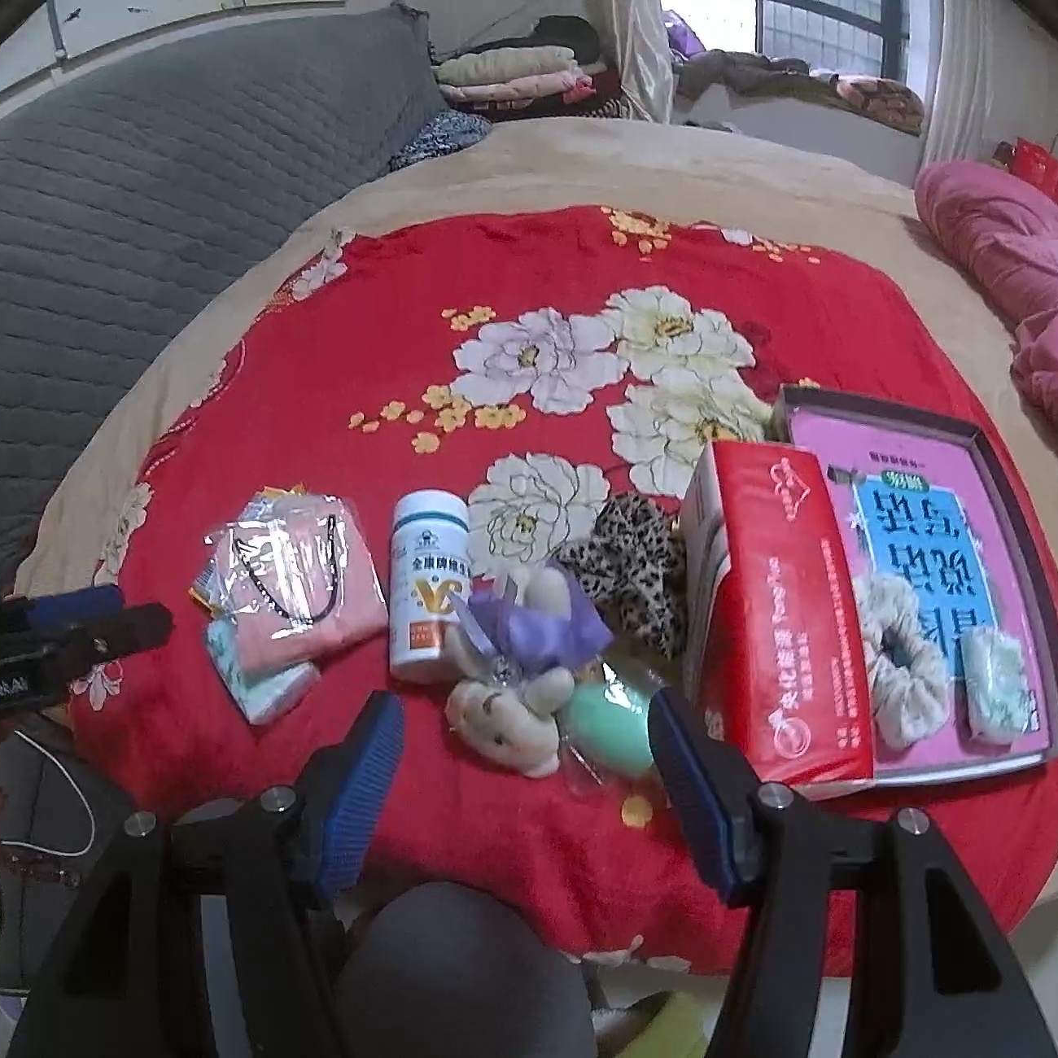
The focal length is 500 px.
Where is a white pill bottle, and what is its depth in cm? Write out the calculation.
Position in the image: (426, 594)
Edges: (388, 589), (471, 583)
Span in the image = √((471 − 388)² + (589 − 583)²) = 83 px
Actual span ≈ 4.7 cm
Depth = focal length × actual span / span in the image = 500 × 4.7 / 83 = 28.3 cm
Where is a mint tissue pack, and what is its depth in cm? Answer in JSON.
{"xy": [260, 675], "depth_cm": 25.8}
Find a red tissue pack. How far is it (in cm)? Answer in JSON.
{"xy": [780, 611], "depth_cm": 19.6}
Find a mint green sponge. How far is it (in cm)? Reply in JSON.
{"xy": [607, 717], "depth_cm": 22.5}
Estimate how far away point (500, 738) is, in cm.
22.1
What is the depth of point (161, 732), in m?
0.27
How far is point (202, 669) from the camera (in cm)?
29.4
